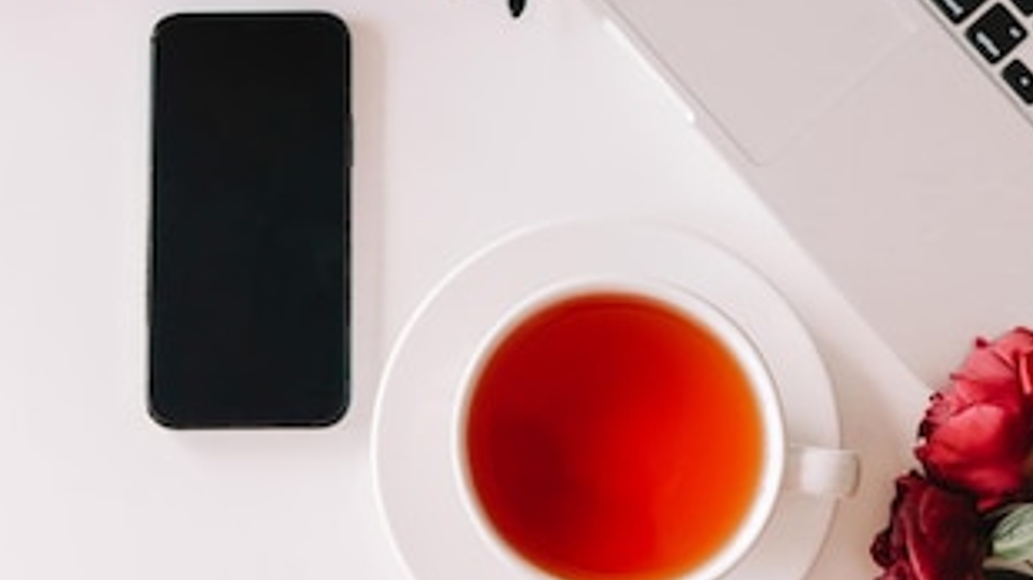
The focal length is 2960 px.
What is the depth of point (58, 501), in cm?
103.3
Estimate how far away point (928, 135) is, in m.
1.02
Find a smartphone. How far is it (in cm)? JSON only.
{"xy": [248, 221], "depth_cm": 103.2}
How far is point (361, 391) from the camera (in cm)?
103.4
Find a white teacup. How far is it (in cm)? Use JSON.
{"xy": [628, 441], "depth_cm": 102.6}
